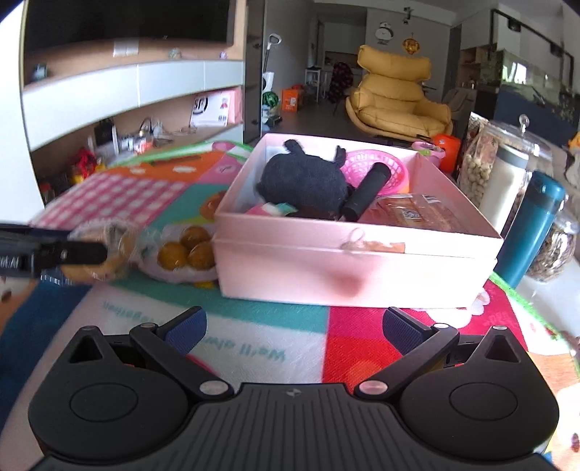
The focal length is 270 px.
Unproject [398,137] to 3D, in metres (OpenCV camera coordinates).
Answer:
(0.661, -0.684, 1.544)

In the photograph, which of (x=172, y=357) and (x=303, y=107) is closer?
(x=172, y=357)

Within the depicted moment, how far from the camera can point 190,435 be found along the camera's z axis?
3.8 centimetres

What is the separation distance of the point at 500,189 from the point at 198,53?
1845mm

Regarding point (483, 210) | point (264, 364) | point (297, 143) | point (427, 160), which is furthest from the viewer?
point (483, 210)

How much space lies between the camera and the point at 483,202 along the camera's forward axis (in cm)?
42.1

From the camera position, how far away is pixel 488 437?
0.103 feet

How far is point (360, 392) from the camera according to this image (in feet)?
0.18

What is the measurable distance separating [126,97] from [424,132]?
1.67 metres

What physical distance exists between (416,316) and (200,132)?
181.5 centimetres

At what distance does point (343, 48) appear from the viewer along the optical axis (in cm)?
450.0

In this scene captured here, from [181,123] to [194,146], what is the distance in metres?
1.55

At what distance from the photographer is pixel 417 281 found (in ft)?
0.55

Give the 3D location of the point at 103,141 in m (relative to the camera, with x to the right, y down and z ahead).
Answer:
(-0.979, -0.529, 1.052)

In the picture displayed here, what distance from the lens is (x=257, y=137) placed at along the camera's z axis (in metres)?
2.40

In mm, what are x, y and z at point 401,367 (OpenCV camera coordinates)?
(29, 33, 64)

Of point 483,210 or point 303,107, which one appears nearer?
point 483,210

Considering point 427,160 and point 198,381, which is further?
point 427,160

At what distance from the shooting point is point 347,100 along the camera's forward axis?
162.0 centimetres

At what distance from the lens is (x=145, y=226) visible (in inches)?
9.94

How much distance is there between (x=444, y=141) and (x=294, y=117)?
2.92 m

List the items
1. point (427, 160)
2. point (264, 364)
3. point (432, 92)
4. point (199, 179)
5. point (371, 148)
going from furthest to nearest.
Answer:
point (432, 92), point (199, 179), point (371, 148), point (427, 160), point (264, 364)

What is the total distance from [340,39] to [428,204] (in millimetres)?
6024
